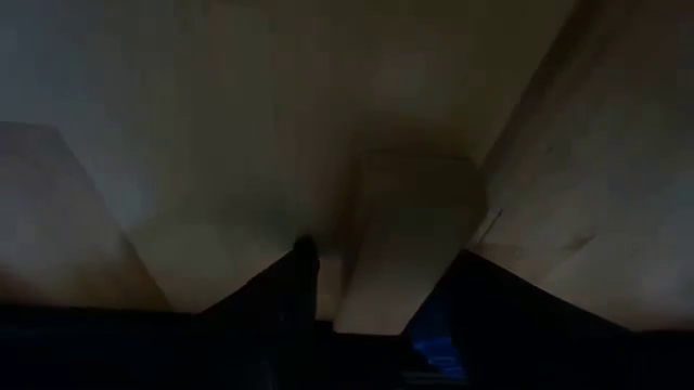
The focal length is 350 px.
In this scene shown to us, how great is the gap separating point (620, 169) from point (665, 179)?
14mm

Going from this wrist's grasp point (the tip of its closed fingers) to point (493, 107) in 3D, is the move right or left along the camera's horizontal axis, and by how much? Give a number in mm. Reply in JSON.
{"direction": "right", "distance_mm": 19}

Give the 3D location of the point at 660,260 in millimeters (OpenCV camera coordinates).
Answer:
(104, 21, 116)

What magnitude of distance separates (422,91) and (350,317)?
7.4 cm

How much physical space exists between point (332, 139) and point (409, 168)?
0.02 m

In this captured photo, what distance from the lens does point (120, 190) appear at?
0.09m

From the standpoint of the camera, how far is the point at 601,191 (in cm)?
9.0

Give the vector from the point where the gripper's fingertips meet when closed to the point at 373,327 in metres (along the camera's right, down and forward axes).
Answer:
(-0.002, 0.024, 0.006)

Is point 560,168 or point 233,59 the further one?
point 560,168

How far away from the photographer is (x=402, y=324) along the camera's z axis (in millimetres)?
113

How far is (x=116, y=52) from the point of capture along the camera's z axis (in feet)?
0.20

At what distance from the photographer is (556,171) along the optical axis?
0.08 m

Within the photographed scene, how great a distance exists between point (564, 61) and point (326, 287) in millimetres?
99

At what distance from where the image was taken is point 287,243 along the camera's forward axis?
0.11 meters

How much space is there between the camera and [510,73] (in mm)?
64

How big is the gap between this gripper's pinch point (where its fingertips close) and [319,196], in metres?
0.03

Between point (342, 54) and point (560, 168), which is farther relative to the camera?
point (560, 168)

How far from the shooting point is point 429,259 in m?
0.08

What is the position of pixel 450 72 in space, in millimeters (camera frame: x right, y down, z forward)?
(19, -23, 65)

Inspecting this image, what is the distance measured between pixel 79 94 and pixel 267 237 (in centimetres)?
5.7

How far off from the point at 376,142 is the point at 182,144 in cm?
4.3

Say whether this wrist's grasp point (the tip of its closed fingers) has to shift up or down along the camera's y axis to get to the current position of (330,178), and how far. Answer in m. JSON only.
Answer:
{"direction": "up", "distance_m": 0.024}

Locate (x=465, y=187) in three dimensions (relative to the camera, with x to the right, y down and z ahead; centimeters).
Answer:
(2.4, -0.2, 7.4)

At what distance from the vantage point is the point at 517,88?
67mm
